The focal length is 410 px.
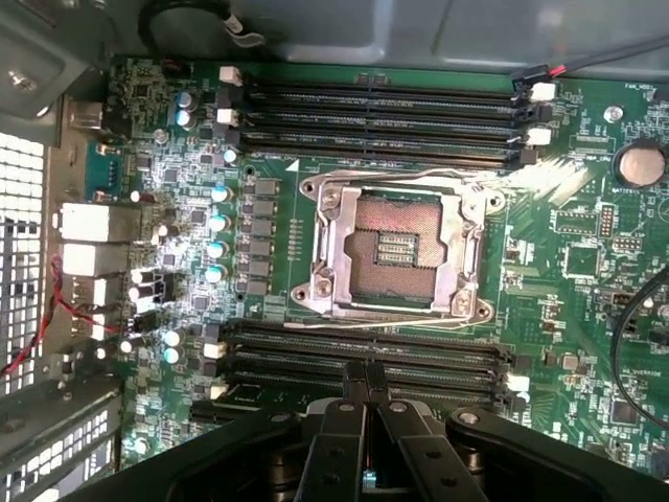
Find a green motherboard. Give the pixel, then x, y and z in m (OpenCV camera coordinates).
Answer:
(585, 261), at (0.124, 0.003, 0.200)

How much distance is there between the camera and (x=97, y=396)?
21.0 centimetres

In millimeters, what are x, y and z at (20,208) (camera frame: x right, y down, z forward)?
(-135, -20, 175)

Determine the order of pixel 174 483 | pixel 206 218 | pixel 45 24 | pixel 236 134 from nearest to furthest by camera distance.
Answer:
pixel 174 483, pixel 45 24, pixel 236 134, pixel 206 218

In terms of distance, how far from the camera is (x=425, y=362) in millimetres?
207

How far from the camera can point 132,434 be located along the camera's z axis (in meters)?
0.23

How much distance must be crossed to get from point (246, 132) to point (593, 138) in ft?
0.56

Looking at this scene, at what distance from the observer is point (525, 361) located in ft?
0.63

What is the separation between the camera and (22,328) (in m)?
0.18

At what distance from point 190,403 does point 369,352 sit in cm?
10.2

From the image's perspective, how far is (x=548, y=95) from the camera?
0.602 feet

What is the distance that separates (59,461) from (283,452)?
0.15m

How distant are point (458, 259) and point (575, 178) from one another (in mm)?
70

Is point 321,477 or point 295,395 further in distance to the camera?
point 295,395

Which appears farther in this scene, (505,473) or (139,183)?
(139,183)

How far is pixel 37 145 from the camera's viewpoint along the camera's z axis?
181mm

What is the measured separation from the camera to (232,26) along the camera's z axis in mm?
184

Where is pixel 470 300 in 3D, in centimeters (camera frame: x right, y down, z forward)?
(6.7, 2.2, 20.2)
